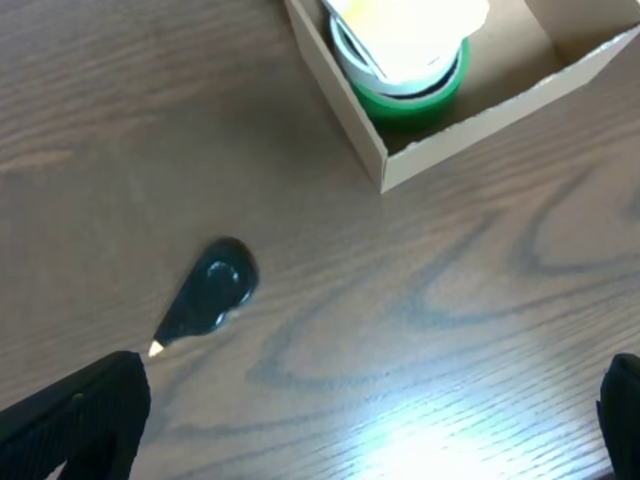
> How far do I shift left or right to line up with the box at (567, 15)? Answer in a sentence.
To be in line with the box, the fingertips should slide 14.9cm right.
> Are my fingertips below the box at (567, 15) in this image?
Yes.
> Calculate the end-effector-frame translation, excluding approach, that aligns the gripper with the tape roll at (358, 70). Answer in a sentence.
The planar move that aligns the end effector with the tape roll at (358, 70) is 0.7cm left and 1.3cm up.
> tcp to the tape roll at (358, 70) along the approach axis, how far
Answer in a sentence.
Ignoring sideways offset, the tape roll at (358, 70) is ahead of the fingertips along the tool axis by 24.8cm.
